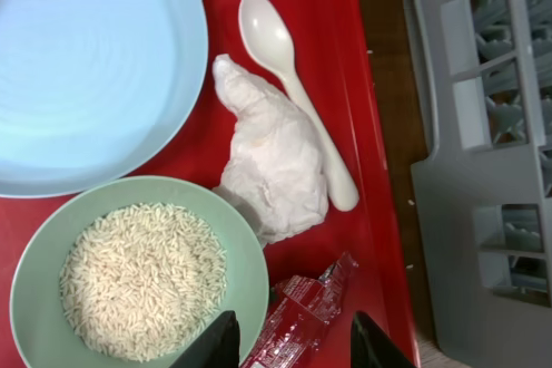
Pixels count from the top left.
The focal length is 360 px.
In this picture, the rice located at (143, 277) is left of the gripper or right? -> Left.
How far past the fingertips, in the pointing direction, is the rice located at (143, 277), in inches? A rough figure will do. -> 4 in.
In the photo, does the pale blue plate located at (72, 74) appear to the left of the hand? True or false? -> True.
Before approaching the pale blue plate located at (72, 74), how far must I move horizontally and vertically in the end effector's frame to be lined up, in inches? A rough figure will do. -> Left 5 in and up 2 in.
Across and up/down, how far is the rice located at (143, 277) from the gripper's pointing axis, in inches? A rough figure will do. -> Left 3 in and down 2 in.
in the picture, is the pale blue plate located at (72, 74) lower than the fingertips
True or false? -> False.
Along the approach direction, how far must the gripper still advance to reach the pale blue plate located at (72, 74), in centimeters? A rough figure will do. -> 15 cm.
